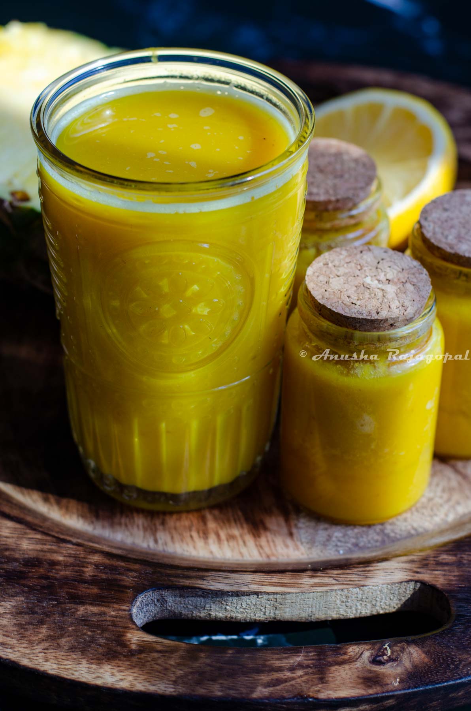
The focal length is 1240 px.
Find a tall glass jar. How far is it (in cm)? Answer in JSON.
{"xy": [174, 287], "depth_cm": 33.3}
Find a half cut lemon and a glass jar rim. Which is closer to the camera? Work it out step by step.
Half cut lemon: at (396, 149), depth ≈ 50.7 cm
Glass jar rim: at (188, 60), depth ≈ 37.6 cm
Comparison: 37.6 < 50.7
Answer: glass jar rim
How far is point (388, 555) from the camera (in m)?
0.37
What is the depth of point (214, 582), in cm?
35.9
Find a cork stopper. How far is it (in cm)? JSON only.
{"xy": [368, 287], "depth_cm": 35.7}
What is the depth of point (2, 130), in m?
0.49
